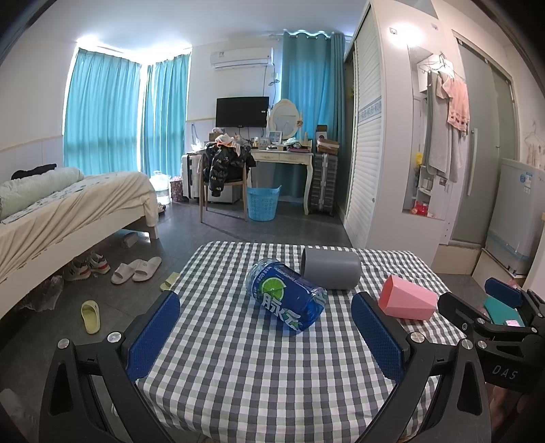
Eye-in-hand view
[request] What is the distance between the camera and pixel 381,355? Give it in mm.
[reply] 67 millimeters
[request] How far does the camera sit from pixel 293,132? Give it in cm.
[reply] 240.0 centimeters
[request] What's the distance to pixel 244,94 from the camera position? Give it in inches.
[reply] 94.7 inches
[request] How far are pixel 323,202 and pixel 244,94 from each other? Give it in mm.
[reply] 1804 millimeters
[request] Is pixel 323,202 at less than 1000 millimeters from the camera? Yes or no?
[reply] no
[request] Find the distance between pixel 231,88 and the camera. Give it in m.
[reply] 2.398 meters
